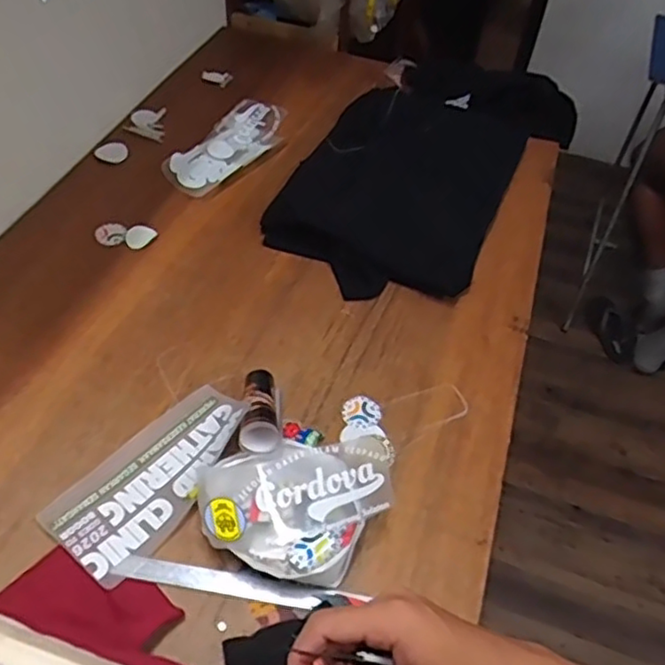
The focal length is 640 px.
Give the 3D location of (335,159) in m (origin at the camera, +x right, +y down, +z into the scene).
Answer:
(0.006, -0.335, 1.245)

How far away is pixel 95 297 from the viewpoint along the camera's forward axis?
102.8 centimetres

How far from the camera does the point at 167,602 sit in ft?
2.421

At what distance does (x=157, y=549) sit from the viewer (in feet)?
2.557

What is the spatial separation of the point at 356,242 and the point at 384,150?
0.221m

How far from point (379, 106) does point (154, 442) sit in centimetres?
90.0

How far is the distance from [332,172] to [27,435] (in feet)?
2.271

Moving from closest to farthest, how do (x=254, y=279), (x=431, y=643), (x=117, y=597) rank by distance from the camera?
(x=431, y=643) < (x=117, y=597) < (x=254, y=279)

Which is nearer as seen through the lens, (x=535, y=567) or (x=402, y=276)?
(x=402, y=276)

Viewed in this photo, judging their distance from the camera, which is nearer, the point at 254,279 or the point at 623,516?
the point at 254,279

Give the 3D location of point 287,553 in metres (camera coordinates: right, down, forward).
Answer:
(-0.053, 0.264, 0.768)

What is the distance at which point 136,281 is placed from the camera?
1.062m

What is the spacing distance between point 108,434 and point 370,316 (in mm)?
450

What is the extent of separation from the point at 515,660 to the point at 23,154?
111.6 cm

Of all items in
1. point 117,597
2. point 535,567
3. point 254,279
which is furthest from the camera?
point 535,567

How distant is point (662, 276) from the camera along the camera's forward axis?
194.9 cm

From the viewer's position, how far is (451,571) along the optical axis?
2.611 feet

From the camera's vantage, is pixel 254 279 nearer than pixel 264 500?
No

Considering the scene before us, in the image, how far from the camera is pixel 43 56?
1.129 m

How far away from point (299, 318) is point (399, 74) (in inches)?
30.95

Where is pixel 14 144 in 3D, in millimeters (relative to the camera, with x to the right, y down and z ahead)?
(-546, -322, 1108)

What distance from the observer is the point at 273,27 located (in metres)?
1.625

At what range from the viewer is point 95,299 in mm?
1026
